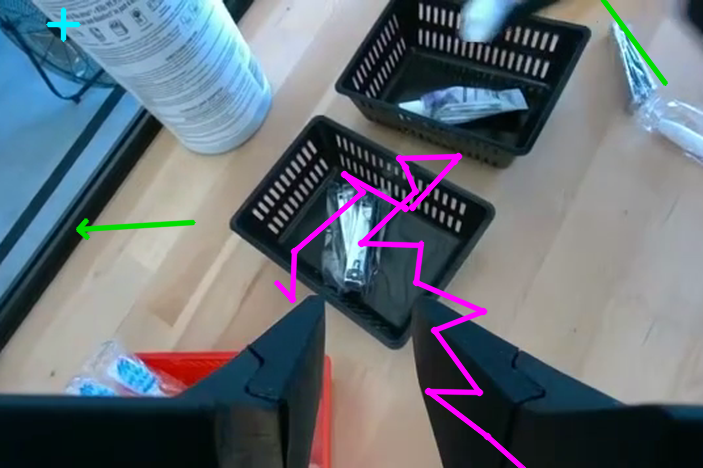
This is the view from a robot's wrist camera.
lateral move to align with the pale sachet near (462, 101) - Right 9.7 centimetres
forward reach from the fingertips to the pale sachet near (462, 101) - 26.2 centimetres
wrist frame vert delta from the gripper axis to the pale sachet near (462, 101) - Up 4.4 centimetres
